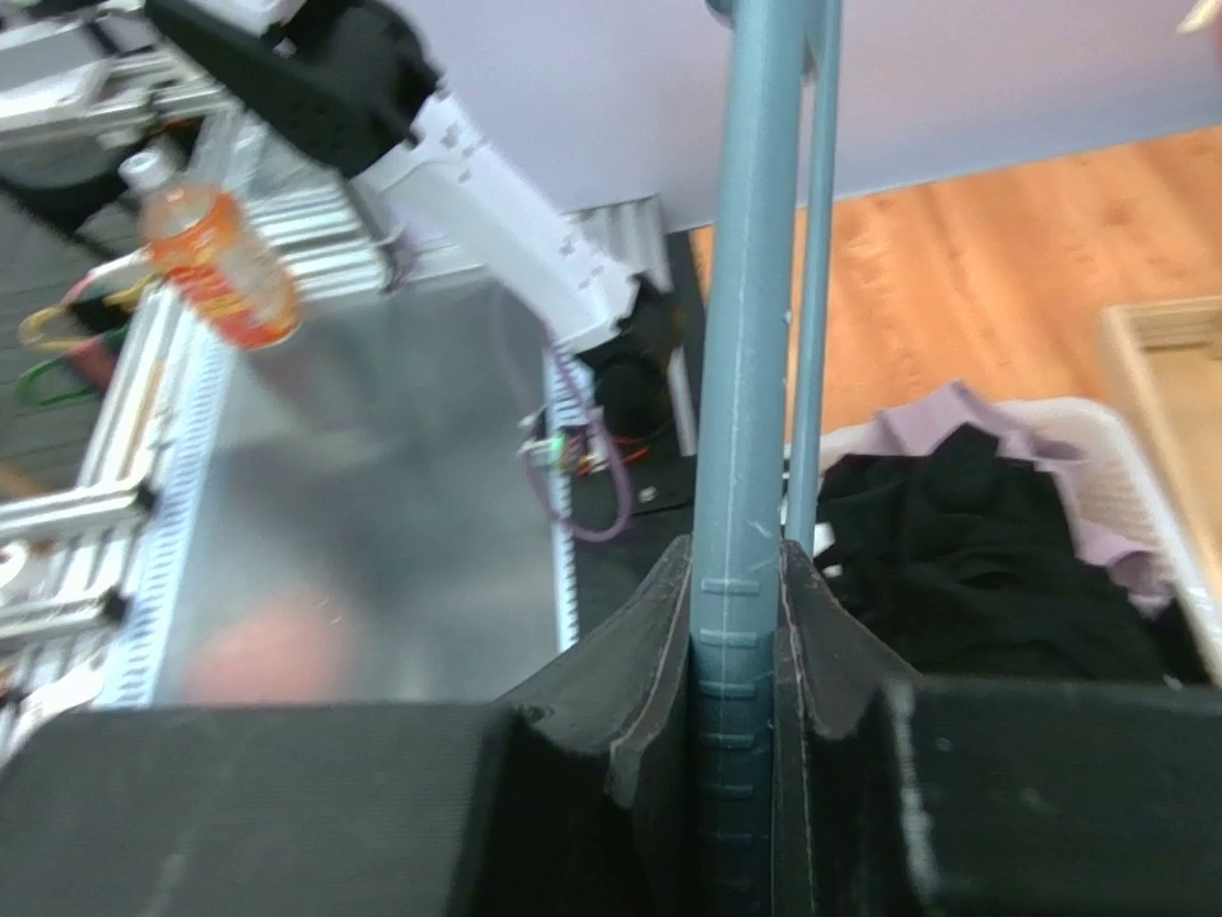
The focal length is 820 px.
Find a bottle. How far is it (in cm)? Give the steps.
Location: (217, 269)
Opposite edges: (172, 282), (242, 214)
Span in pixels = sqrt((242 - 172)**2 + (282 - 214)**2) = 98 px
Actual span ~ 9.1 cm
Depth = focal length * actual span / span in pixels = 820 * 9.1 / 98 = 76.1 cm
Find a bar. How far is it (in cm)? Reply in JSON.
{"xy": [752, 288], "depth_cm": 11.9}
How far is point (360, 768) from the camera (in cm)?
3.2
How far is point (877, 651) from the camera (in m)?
0.091
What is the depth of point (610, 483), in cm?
71.4
